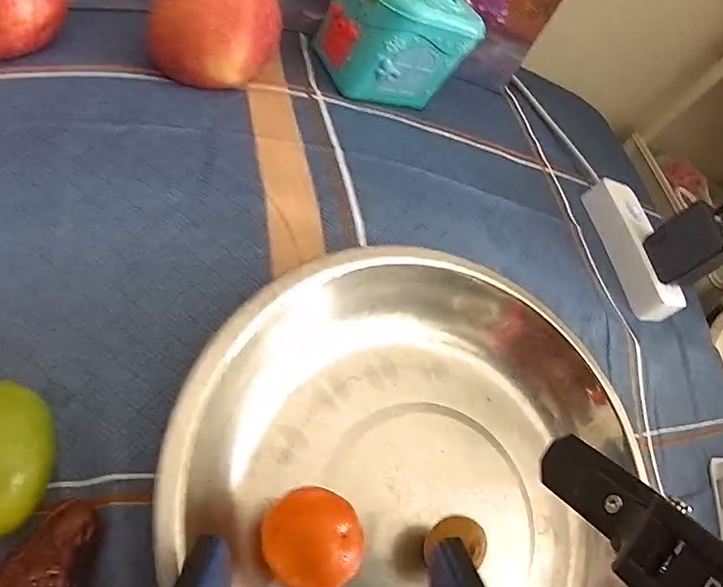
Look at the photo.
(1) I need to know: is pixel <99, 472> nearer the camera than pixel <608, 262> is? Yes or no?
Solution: Yes
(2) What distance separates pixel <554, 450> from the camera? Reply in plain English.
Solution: Maybe 0.150 m.
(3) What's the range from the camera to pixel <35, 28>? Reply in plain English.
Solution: Roughly 0.223 m.
